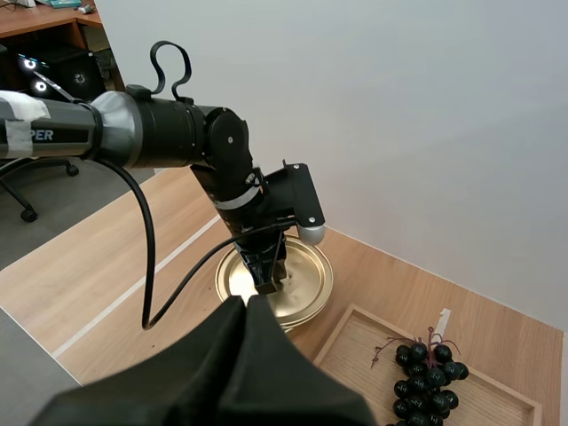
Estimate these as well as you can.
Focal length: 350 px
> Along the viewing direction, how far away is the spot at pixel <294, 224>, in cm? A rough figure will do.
~38 cm.
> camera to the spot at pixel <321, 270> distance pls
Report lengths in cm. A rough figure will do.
~51 cm.
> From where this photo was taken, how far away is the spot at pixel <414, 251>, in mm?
~593 mm.
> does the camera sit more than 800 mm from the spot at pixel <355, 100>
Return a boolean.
False
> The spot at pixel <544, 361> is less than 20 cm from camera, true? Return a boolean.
False
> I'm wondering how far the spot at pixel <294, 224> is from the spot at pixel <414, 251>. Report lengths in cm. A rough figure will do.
~30 cm.
